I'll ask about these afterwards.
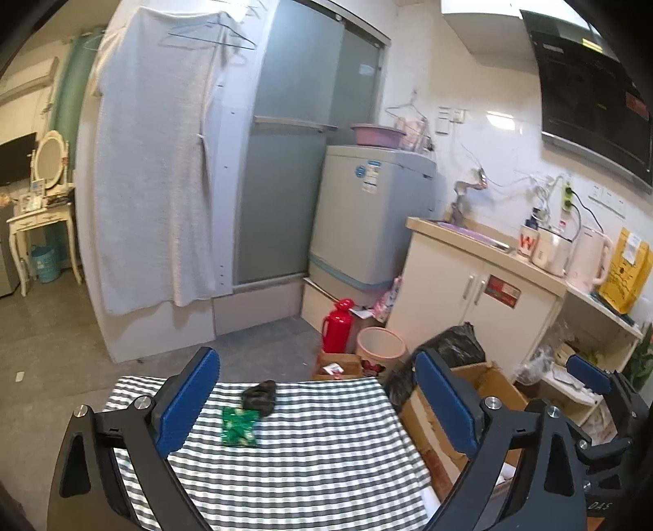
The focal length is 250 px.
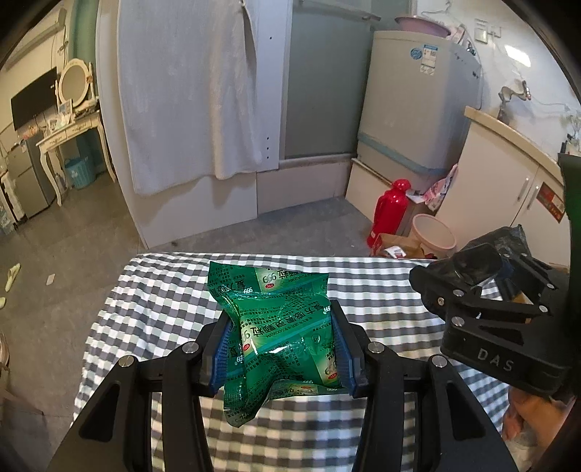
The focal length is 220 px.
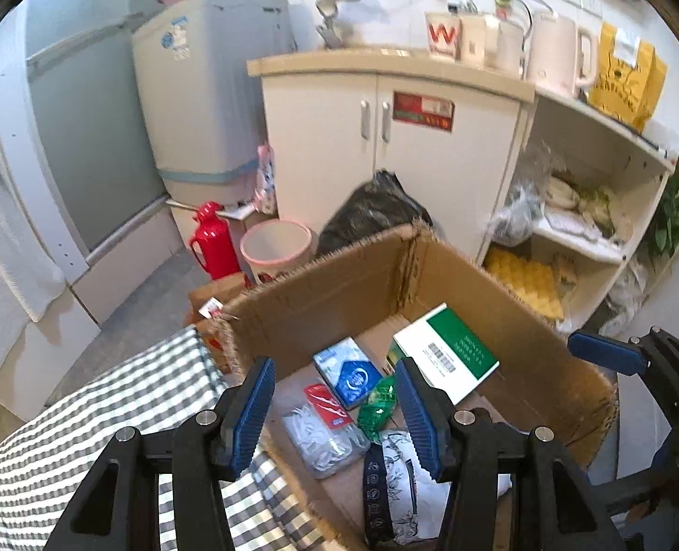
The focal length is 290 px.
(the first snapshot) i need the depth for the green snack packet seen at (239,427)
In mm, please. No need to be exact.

approx. 353mm

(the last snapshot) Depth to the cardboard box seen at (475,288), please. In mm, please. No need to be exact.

approx. 259mm

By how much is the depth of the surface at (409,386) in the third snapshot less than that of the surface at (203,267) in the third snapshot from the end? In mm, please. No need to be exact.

956mm

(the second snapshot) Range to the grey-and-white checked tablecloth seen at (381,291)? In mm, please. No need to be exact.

approx. 246mm

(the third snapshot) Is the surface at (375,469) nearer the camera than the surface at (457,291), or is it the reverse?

the surface at (375,469)

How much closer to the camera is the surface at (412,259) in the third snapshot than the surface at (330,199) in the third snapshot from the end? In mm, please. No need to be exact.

936mm

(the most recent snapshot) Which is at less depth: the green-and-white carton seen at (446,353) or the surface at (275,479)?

the surface at (275,479)

